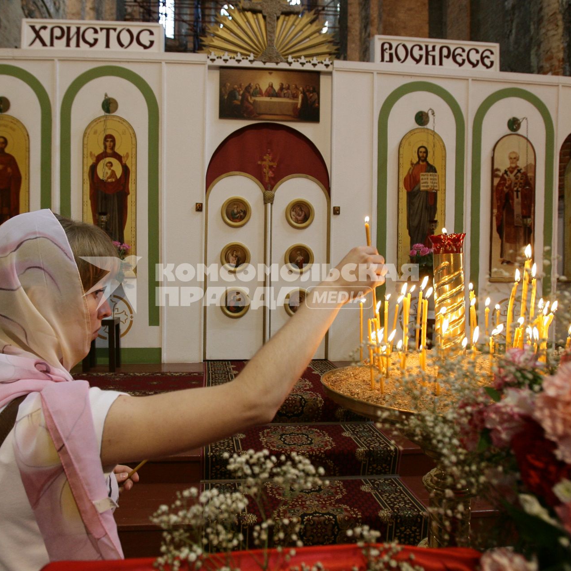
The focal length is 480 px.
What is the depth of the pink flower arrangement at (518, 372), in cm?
97.9
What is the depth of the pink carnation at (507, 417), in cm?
80.5
